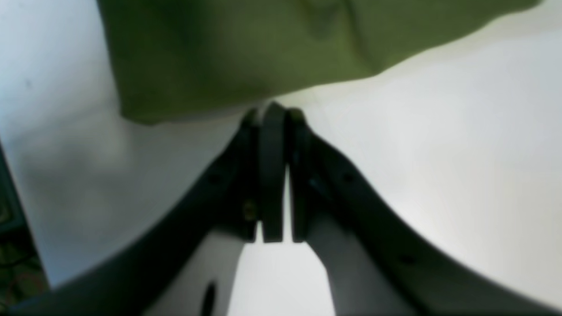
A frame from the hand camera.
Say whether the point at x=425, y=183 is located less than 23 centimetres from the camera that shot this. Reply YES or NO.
YES.
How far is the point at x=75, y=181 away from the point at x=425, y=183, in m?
Approx. 0.201 metres.
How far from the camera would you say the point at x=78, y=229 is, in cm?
Approx. 19.0 centimetres.
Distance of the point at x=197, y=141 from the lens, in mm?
Approx. 181 millimetres.
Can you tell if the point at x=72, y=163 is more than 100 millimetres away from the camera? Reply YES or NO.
YES.
